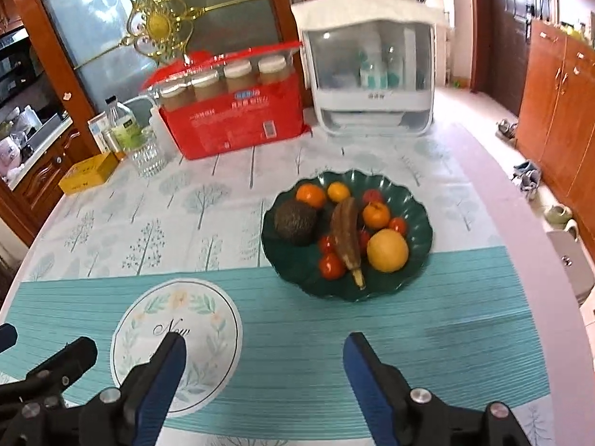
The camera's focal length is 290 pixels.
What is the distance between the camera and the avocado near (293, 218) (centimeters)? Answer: 37.3 cm
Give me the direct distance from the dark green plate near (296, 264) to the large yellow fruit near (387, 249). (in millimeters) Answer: 121 mm
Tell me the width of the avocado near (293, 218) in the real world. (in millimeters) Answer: 55 mm
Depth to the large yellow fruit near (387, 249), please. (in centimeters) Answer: 32.4 cm
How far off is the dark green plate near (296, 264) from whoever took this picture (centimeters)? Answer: 38.6 cm
